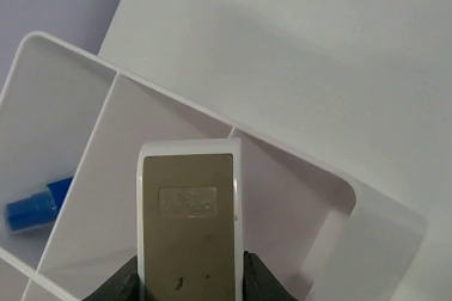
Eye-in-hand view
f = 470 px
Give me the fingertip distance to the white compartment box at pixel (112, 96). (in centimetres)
8.4
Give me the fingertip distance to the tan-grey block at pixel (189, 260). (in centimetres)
3.0
